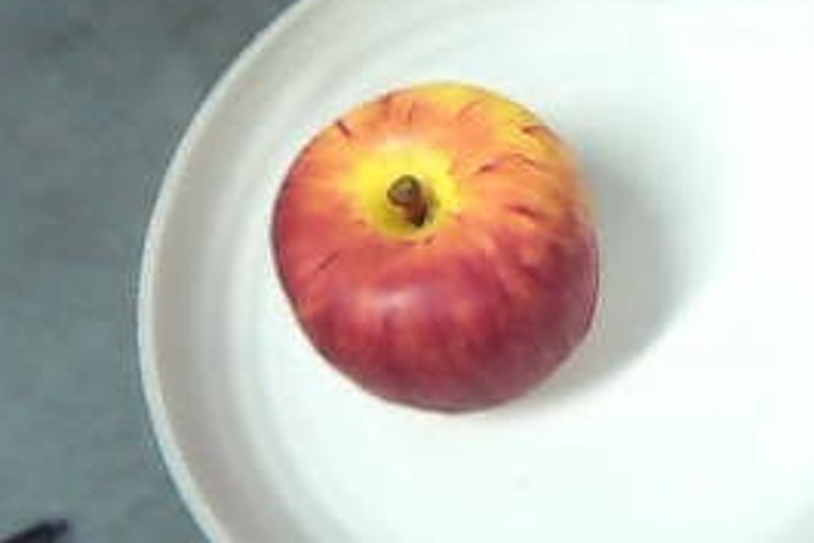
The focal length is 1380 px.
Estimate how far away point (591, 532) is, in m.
0.330
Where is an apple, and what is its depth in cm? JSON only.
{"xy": [431, 219], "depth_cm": 28.3}
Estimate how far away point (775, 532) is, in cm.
32.6
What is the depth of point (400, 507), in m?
0.334
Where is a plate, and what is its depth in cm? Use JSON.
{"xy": [609, 541], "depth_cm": 32.9}
